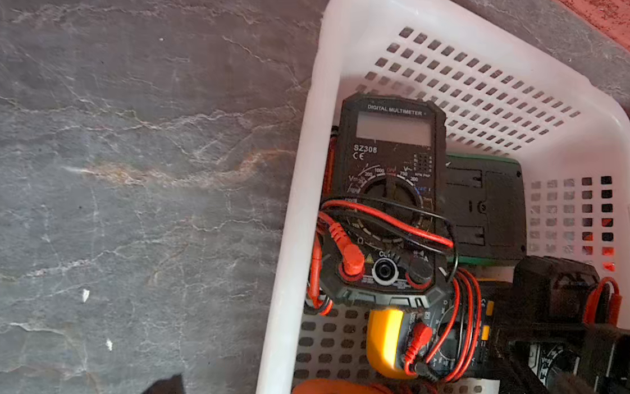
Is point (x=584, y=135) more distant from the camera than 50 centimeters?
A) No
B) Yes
A
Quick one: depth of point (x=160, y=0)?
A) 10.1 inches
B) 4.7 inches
A
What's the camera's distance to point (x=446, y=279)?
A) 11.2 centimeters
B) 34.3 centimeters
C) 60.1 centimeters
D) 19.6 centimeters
D
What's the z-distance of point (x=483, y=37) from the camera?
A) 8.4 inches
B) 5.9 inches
A
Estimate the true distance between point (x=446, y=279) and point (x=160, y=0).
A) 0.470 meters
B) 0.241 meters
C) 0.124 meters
B
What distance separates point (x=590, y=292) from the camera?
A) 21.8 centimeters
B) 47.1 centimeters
A
